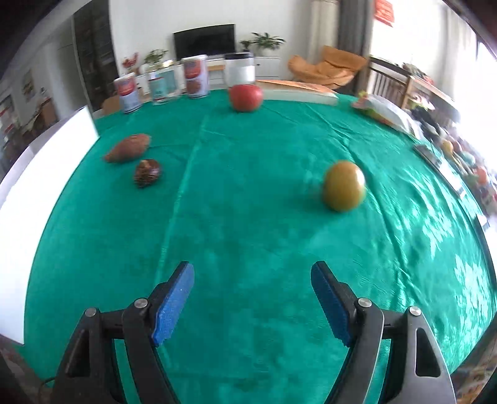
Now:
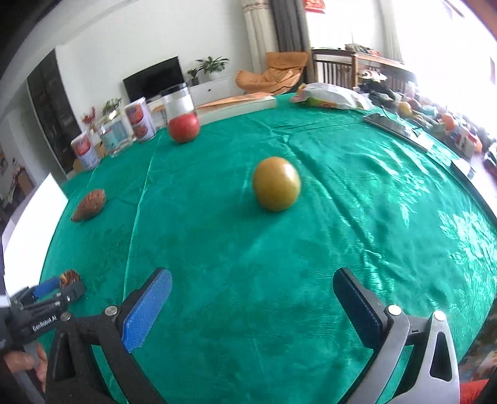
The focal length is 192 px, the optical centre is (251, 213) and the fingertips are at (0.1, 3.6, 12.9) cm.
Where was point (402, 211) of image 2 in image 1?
[431, 245]
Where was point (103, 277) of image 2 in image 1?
[136, 231]
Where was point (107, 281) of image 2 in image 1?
[141, 236]
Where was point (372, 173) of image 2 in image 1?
[415, 202]
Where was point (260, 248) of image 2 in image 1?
[319, 242]
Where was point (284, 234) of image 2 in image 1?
[341, 235]
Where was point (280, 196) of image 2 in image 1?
[347, 200]
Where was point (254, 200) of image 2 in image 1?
[318, 194]
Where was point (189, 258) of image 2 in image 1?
[247, 233]
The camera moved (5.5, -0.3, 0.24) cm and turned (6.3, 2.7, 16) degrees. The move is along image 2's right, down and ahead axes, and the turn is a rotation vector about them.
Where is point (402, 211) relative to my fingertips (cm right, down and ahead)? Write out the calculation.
Same point in image 1: (431, 245)
Lens distortion: too large to triangulate
Depth by eye ≈ 16.2 cm
Right of the camera ≈ 16.5 cm
Down from the camera ≈ -0.3 cm
From the fingertips = (right, down, depth) - fingertips = (16.5, -0.3, 16.2) - (0.1, 3.6, 12.9) = (16.4, -3.9, 3.3) cm
Between the fingers? no
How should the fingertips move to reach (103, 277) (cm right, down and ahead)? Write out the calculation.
Same point in image 1: (136, 231)
Lens distortion: too large to triangulate
Depth by eye ≈ 16.6 cm
Right of the camera ≈ -17.4 cm
Down from the camera ≈ 7.5 cm
From the fingertips = (right, down, depth) - fingertips = (-17.4, 7.5, 16.6) - (0.1, 3.6, 12.9) = (-17.5, 3.9, 3.7) cm
Between the fingers? no
